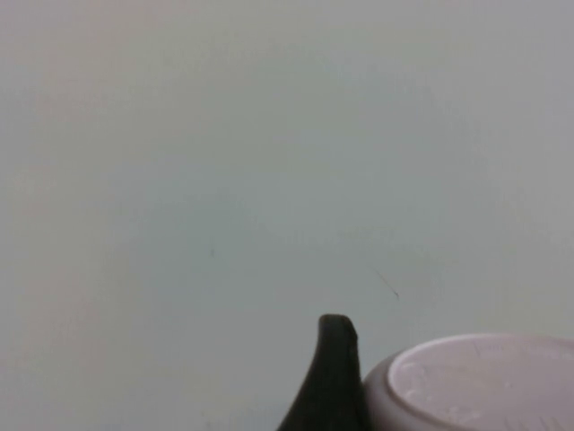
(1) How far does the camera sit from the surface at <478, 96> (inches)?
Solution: 22.8 inches
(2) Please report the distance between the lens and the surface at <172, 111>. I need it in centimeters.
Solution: 51.1 centimeters
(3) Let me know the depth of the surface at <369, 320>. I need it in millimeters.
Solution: 636 millimeters
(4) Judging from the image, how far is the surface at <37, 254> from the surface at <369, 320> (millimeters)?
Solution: 361 millimeters
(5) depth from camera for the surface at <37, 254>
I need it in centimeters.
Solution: 51.6 centimeters
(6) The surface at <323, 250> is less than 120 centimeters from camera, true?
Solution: yes
